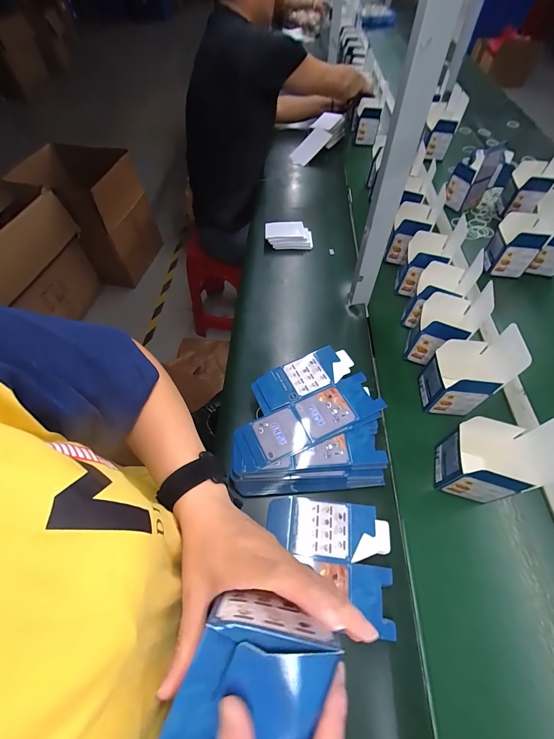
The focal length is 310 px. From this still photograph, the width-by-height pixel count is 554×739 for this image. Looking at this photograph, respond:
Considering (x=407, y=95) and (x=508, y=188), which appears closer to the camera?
(x=407, y=95)

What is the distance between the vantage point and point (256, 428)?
20.62 inches

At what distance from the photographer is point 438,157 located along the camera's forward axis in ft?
3.437

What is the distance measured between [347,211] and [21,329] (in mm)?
967

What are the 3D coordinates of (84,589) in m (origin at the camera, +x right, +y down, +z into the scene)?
(-0.094, 0.108, 0.154)

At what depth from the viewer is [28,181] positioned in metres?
1.333

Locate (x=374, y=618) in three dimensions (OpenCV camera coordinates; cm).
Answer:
(12.8, 32.6, 41.1)

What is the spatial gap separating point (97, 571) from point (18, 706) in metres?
0.049

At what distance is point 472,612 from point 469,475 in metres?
0.211

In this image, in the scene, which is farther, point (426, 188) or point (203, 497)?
point (426, 188)

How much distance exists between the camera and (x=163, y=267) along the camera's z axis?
1.807 m

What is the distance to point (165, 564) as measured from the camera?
21.4 cm

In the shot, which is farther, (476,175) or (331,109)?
(331,109)

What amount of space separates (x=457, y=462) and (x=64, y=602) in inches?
19.85

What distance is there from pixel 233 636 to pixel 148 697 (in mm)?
70

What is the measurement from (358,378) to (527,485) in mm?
275

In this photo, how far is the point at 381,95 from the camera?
1017 mm

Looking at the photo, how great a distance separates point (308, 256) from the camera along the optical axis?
2.747 ft

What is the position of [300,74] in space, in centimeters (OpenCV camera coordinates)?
(6.4, -80.2, 85.3)

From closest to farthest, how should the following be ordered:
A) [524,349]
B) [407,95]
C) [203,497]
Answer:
[203,497], [407,95], [524,349]

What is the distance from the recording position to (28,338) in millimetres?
218

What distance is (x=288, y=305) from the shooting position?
2.494 feet

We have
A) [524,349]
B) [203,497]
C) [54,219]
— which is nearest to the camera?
[203,497]
